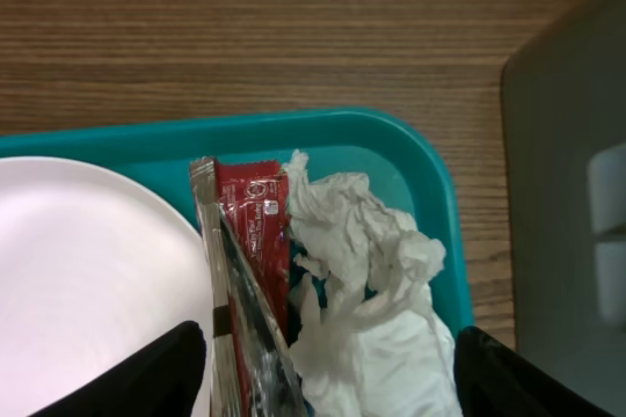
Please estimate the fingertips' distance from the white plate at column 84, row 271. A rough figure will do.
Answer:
14 cm
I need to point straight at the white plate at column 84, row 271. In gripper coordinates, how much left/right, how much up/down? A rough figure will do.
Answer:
11 cm to the left, then 3 cm down
